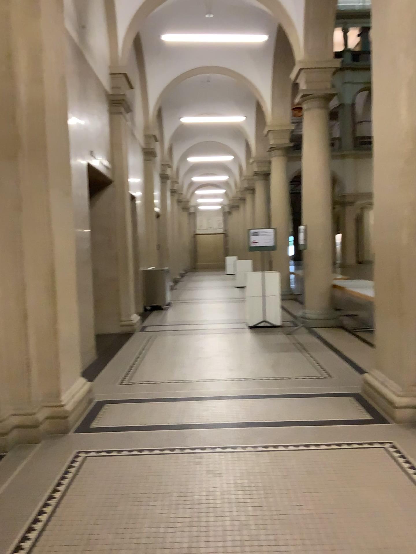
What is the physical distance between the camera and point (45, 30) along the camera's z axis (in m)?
3.76

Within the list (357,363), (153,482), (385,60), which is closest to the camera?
(153,482)

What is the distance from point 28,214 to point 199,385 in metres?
2.43

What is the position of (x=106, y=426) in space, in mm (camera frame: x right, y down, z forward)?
(-864, 1272, 3891)

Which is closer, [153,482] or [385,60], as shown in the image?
[153,482]

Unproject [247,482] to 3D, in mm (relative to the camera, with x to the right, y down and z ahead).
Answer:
(239, 1302, 2902)

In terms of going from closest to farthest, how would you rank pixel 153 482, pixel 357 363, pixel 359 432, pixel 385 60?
1. pixel 153 482
2. pixel 359 432
3. pixel 385 60
4. pixel 357 363

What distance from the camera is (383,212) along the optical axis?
400cm

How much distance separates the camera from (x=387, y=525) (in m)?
2.43

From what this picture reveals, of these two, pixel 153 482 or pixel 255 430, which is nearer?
pixel 153 482

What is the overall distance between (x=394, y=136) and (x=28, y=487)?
12.4 ft

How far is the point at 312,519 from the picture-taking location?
251cm

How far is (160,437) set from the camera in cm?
364

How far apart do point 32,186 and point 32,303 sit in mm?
956

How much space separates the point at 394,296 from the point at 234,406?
1.73 meters

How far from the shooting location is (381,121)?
3.87m

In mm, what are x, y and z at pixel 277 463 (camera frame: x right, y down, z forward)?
(465, 1276, 3139)

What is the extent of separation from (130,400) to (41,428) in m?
1.00

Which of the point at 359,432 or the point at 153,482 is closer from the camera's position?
the point at 153,482

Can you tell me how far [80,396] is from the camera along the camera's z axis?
14.2ft

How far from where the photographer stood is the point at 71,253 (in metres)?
4.12

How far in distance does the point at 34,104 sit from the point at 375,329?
358 centimetres

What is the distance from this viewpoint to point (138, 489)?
9.42ft
